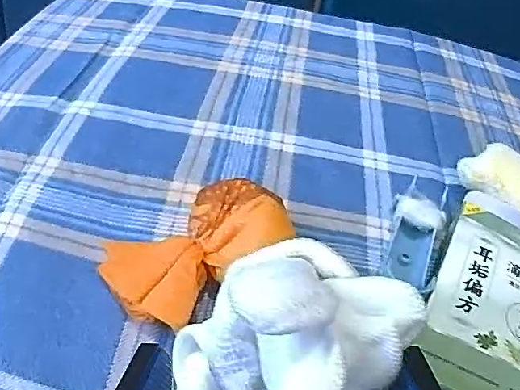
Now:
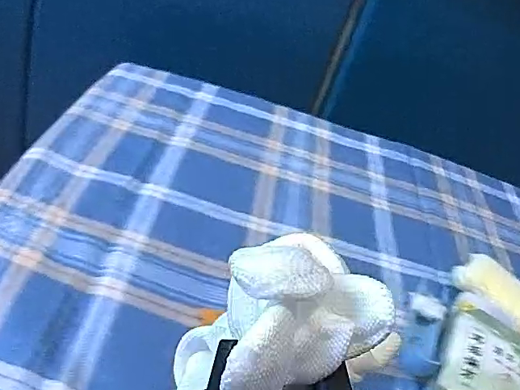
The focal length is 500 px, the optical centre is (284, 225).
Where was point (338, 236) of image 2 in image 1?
[307, 133]
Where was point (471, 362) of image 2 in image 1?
[474, 288]
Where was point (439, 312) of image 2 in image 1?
[435, 220]
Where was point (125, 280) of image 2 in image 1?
[26, 213]
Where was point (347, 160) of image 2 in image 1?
[331, 49]
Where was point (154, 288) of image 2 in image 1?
[58, 219]
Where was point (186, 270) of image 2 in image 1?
[101, 193]
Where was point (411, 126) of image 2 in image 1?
[425, 18]
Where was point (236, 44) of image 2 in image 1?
out of view
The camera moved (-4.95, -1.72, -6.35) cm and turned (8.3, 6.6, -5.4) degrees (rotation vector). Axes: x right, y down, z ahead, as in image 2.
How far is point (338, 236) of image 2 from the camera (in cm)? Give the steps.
Match in image 1: (307, 133)
Lens distortion: small
Corrected for the turn = (307, 133) rotated by (-8.3, -6.6, 5.4) degrees = (254, 206)
Disparity in x = 254 − 338 = -84 px
Pixels from centre = 254 − 284 = -30 px
Depth = (focal length × move right − pixels from centre × move ahead) ÷ disparity = (500 × (-4.95) − (-30) × (-6.35)) ÷ (-84) = (-2475 − 190.5) ÷ (-84) = -2665.5 ÷ (-84) = 31.7 cm
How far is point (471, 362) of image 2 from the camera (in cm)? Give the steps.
Match in image 1: (474, 288)
Lens distortion: too large to triangulate
Estimated depth ≈ 22.9 cm
